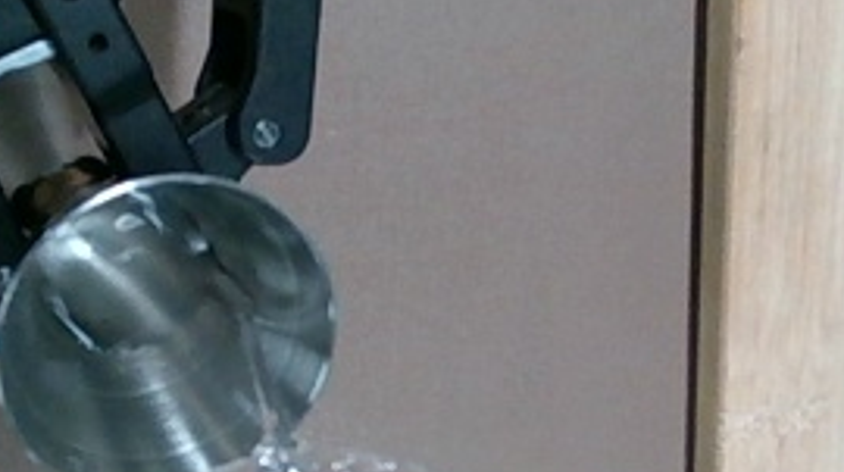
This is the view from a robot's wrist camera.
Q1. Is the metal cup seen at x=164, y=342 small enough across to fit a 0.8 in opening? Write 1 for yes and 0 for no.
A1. 0

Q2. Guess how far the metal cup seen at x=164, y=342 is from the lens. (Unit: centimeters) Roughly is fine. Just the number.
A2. 15

